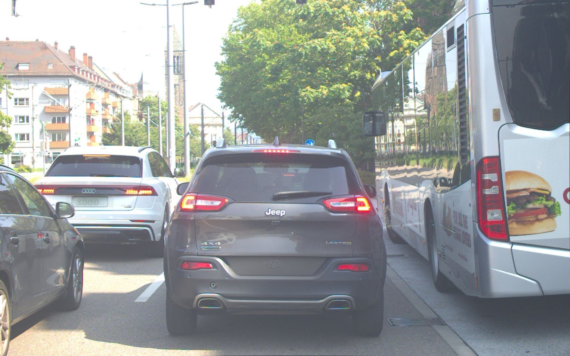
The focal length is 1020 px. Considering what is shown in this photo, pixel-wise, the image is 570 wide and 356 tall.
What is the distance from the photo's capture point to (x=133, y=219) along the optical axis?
14.2 m

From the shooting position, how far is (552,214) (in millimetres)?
8010

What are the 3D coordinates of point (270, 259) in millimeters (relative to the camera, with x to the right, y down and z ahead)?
(-97, 656, 7856)

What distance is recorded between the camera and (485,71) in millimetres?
8092

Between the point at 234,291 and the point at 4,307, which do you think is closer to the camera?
the point at 4,307

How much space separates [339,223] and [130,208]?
22.7ft

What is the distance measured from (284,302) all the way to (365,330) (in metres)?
0.90

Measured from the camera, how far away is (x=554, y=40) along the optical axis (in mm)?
7979

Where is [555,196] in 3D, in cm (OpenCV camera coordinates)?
(215, 17, 803)

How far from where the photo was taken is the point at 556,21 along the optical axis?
800cm

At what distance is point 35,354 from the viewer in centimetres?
794

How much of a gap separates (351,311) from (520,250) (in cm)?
141

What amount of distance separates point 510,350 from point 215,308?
7.75 feet

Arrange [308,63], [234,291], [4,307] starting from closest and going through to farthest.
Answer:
1. [4,307]
2. [234,291]
3. [308,63]

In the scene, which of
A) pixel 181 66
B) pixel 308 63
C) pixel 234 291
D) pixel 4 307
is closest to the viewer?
pixel 4 307

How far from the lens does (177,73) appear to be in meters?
46.6

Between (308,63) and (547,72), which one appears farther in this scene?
(308,63)

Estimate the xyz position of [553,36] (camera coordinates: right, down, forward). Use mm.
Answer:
(2097, -1063, 7902)

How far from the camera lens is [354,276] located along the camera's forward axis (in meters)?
7.84

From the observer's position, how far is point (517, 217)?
26.5 feet

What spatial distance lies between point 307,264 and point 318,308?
0.35 m

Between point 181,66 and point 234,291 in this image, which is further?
point 181,66

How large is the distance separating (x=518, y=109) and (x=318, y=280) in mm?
2080
